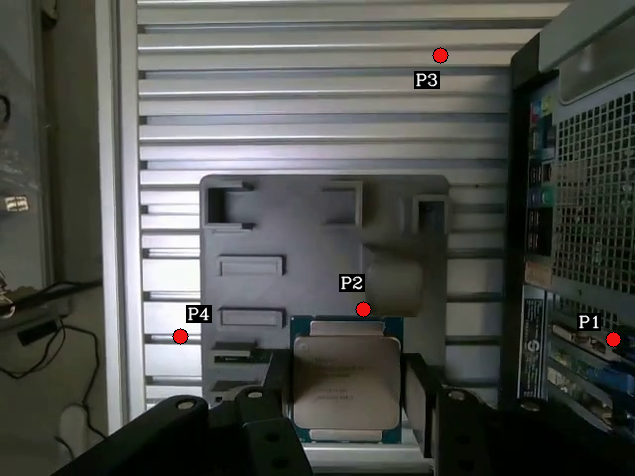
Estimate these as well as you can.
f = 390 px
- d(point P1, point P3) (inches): 9.8
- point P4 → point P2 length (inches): 6.6
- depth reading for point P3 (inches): 13.0
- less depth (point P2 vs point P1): point P1
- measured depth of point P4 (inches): 14.0
